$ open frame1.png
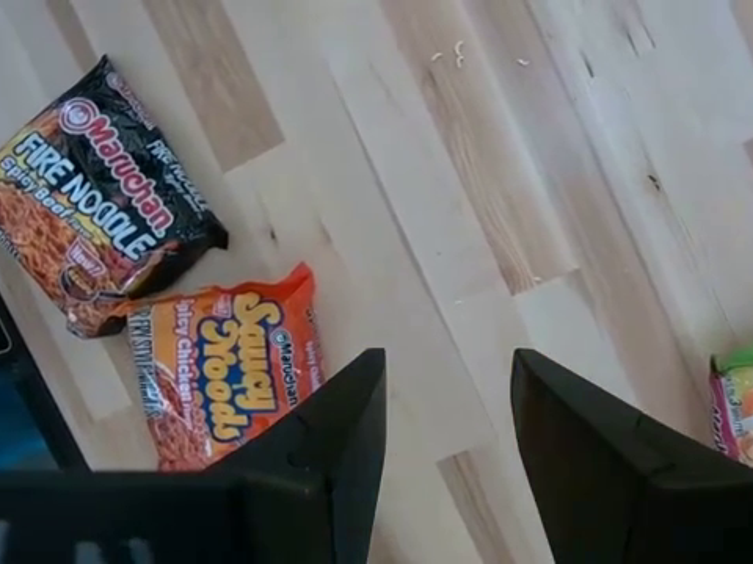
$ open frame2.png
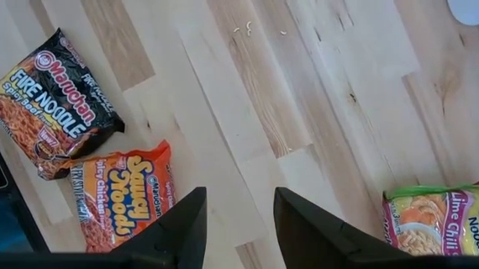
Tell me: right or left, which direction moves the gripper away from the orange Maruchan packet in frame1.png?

right

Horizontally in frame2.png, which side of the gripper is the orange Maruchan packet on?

left

